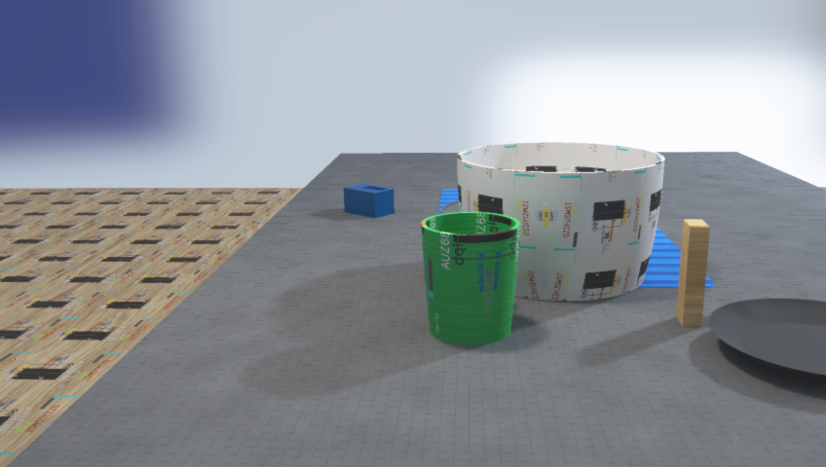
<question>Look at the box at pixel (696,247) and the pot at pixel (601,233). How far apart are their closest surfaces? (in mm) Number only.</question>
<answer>62</answer>
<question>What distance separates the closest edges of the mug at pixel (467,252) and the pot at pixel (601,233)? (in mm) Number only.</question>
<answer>20</answer>
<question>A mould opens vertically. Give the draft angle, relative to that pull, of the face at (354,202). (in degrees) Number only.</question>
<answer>0</answer>
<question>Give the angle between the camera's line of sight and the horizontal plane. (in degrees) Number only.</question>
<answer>14</answer>
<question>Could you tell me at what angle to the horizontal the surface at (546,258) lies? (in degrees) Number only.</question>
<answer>82</answer>
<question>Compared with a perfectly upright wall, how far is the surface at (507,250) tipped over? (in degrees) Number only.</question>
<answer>3</answer>
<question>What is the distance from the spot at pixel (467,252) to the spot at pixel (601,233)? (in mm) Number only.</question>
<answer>181</answer>
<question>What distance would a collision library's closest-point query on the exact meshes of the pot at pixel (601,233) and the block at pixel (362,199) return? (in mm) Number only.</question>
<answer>260</answer>
